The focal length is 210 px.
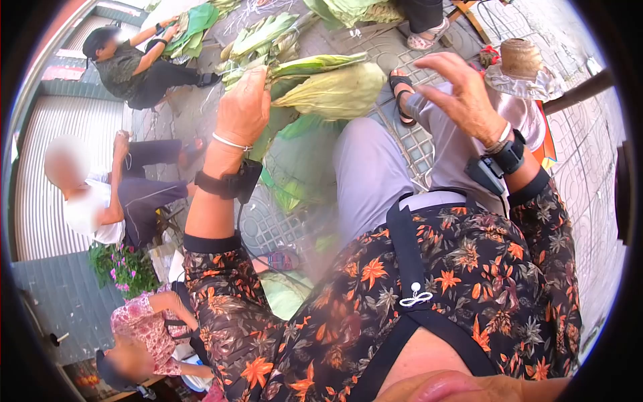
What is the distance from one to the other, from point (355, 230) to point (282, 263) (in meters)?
0.535

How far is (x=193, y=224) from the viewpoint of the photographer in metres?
0.255

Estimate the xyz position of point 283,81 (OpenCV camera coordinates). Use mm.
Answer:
(-61, -203, 334)

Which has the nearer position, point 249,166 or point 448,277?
point 448,277

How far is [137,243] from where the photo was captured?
2.439 feet

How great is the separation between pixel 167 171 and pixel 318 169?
1209 millimetres

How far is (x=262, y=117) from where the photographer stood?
0.871ft

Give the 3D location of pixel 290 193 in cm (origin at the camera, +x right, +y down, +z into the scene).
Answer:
(-9.6, 0.0, 76.3)

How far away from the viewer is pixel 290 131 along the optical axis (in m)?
0.747

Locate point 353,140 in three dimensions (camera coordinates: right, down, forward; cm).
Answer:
(7.7, -10.9, 41.5)

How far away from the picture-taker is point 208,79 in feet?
3.224

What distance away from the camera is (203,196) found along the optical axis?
25.8 centimetres

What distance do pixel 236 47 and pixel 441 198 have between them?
102.9 centimetres

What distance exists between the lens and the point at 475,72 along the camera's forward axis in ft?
0.529

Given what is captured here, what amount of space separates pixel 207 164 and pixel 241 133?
67mm

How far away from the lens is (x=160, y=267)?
3.639ft

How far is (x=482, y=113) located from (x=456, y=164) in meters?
0.137

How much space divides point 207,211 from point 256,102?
0.161m

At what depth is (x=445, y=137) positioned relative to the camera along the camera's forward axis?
302 mm
